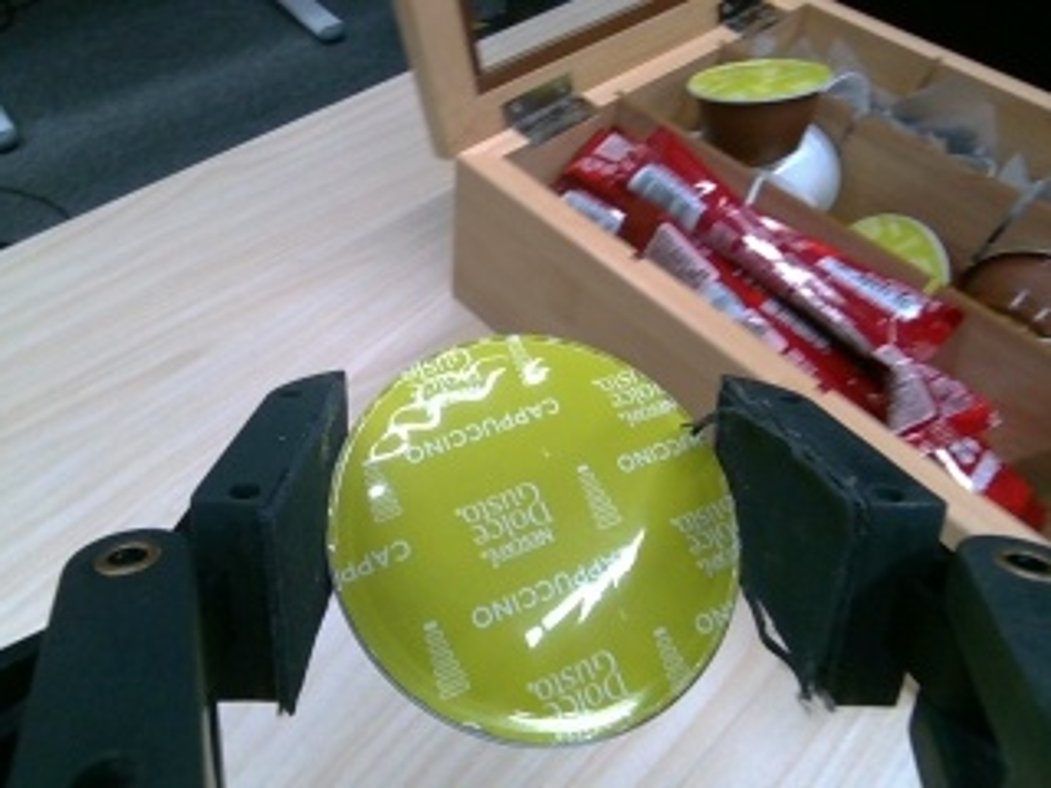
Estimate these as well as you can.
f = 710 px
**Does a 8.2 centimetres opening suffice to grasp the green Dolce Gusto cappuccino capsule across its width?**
yes

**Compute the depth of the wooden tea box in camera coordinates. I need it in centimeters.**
28.8

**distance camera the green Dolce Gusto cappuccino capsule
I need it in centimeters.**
8.5

